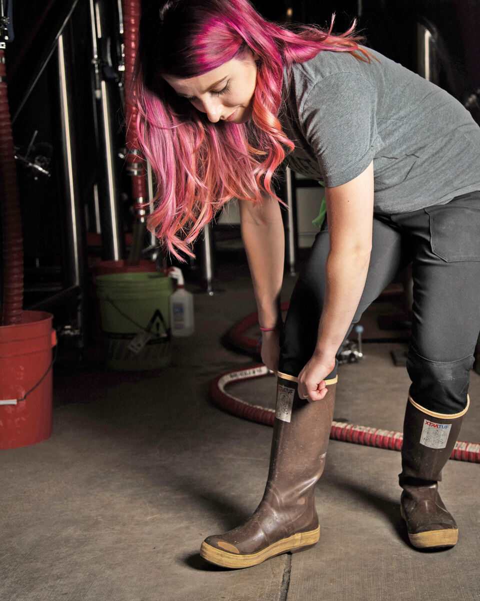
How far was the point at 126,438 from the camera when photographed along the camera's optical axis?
1.99 metres

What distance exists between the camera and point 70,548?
1369 mm

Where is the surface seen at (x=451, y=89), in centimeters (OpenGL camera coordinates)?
(84, 84, -246)

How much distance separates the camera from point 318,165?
4.00ft

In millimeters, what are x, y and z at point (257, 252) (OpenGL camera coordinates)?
(39, 108, -1389)

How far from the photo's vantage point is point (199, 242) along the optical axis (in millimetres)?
4973

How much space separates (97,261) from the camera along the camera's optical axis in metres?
3.31

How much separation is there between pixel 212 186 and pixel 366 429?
952 millimetres

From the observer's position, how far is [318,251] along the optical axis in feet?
4.27

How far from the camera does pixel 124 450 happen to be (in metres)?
1.90

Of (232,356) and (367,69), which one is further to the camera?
(232,356)

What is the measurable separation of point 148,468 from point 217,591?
0.62 metres

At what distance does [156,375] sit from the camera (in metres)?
2.71

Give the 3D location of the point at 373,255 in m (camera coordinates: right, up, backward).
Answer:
(0.29, 0.10, -1.32)

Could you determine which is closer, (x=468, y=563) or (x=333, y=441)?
(x=468, y=563)

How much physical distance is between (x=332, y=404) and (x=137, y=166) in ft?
6.60

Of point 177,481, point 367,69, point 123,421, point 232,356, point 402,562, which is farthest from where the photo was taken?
point 232,356

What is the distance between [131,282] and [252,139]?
1.61 meters

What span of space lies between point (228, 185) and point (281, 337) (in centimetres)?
34

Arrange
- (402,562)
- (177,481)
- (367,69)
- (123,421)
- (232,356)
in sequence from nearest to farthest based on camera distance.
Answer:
1. (367,69)
2. (402,562)
3. (177,481)
4. (123,421)
5. (232,356)

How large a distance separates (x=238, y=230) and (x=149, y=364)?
314cm

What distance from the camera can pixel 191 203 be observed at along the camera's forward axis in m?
1.24
